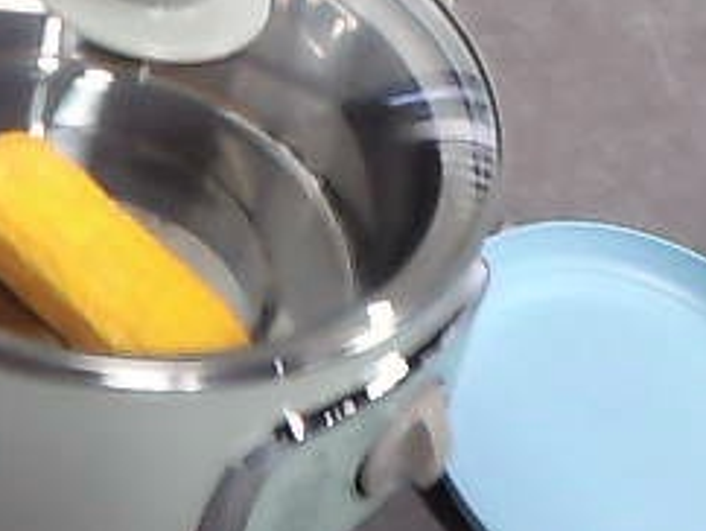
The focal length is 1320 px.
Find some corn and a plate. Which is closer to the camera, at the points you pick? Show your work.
Corn: at (39, 223), depth ≈ 41.3 cm
Plate: at (660, 442), depth ≈ 52.9 cm
Depths: 41.3 < 52.9
Closer: corn
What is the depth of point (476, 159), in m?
0.433
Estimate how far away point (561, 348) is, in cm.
54.8
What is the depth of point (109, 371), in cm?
31.9
